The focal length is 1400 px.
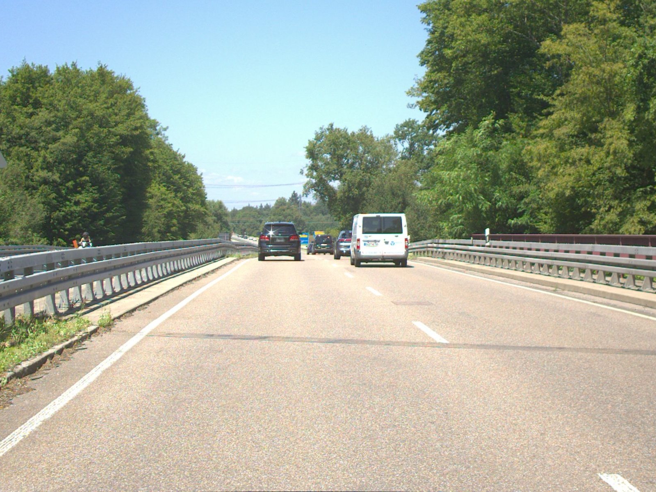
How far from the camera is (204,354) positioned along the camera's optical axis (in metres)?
14.7

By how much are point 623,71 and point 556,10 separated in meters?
6.95

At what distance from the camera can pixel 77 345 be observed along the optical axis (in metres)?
15.3

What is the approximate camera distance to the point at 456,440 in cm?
908

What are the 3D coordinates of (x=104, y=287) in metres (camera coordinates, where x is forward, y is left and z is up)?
(24.30, 3.87, -0.71)

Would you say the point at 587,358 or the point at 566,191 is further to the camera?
the point at 566,191

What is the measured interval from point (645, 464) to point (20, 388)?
5.67m

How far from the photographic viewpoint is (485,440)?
9206 mm

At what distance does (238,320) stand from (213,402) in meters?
8.13

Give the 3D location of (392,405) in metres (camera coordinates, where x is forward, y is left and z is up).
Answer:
(10.77, -0.50, -1.21)

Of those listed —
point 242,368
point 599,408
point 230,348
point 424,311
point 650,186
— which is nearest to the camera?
point 599,408

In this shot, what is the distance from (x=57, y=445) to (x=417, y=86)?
66.5 metres

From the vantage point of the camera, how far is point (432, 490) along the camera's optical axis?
7.48 metres

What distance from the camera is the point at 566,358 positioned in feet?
46.0

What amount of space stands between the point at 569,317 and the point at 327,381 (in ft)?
26.4

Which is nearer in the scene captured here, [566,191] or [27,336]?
[27,336]

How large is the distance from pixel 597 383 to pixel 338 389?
2.21 meters

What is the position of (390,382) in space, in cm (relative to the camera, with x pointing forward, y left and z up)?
(1229, -54, -119)

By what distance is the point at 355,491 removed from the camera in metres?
7.50

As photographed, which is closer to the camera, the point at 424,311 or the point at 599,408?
the point at 599,408

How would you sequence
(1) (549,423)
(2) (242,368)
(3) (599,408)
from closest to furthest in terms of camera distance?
(1) (549,423), (3) (599,408), (2) (242,368)

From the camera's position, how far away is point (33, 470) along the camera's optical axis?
817 centimetres

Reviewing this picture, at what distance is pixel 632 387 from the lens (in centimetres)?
1176
